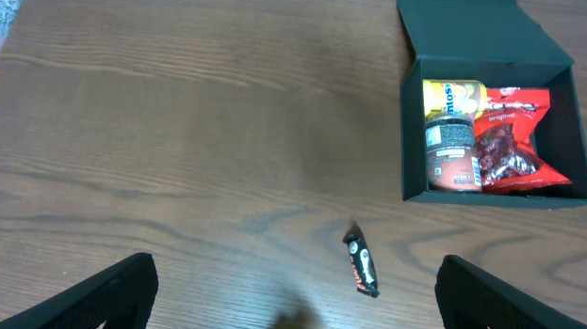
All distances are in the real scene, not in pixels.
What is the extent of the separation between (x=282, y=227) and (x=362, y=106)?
219 mm

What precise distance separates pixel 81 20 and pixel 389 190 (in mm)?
600

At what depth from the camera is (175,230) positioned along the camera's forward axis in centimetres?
43.5

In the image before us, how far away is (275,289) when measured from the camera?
0.410 metres

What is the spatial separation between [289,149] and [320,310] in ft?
0.740

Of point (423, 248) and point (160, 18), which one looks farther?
point (160, 18)

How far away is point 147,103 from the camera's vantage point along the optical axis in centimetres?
48.8

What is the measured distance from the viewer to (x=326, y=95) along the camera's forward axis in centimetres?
47.9

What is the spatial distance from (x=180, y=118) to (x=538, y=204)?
509 millimetres

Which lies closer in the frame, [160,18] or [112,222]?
[112,222]

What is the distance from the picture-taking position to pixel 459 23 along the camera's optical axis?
0.458 meters

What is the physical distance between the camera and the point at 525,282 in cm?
40.0

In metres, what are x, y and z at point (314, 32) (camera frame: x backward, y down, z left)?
(-0.510, -0.222, -0.035)

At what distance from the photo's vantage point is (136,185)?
1.489ft

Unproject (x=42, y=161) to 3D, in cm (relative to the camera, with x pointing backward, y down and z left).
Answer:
(-47.0, -0.5, 39.0)

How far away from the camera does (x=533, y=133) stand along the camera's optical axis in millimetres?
454

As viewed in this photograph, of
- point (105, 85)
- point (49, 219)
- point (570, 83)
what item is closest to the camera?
point (570, 83)

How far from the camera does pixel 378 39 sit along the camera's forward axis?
50.1 centimetres

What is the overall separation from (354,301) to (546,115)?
14.94 inches

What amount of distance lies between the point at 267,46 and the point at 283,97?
9.7 cm

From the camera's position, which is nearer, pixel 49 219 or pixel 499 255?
pixel 499 255

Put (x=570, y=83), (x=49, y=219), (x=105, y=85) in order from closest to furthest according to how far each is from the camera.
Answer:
1. (x=570, y=83)
2. (x=49, y=219)
3. (x=105, y=85)

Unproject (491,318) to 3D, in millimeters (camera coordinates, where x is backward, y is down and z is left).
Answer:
(-69, 35, -45)
